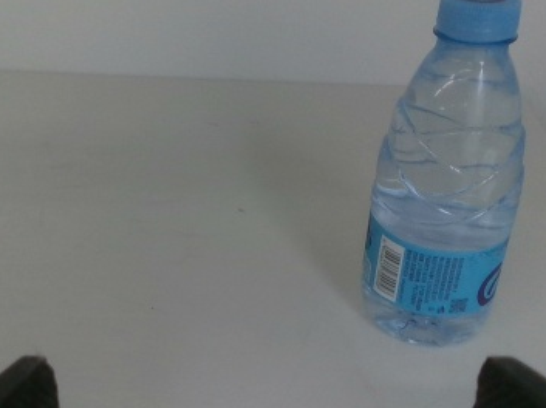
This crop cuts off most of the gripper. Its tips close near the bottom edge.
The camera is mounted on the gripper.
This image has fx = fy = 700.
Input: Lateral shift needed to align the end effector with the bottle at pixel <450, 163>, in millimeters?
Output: 85 mm to the right.
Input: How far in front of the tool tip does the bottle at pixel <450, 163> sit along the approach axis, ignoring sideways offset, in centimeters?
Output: 18.4 cm.
